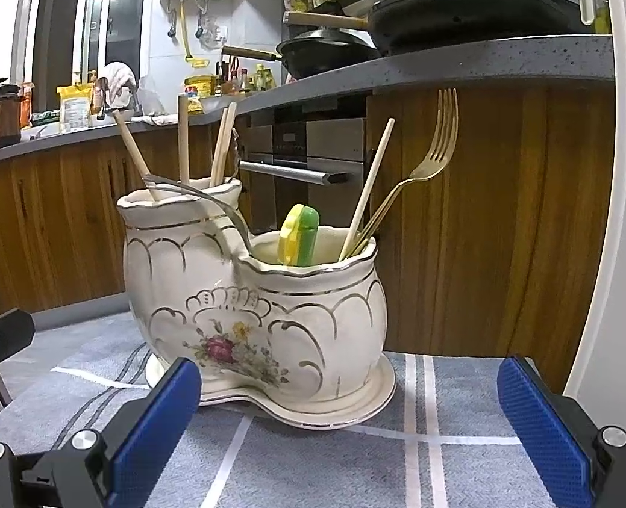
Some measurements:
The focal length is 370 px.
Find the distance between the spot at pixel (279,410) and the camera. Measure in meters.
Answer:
0.213 m.
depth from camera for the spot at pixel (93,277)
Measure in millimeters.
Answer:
Its depth is about 1364 mm.
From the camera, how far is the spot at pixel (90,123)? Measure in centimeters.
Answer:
The camera is 153.8 cm from the spot at pixel (90,123).
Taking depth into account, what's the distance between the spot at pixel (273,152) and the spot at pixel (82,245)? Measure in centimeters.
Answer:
Best guess: 95.5 cm.
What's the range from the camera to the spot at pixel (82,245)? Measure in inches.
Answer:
Approximately 51.5 in.
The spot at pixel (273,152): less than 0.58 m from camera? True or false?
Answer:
false
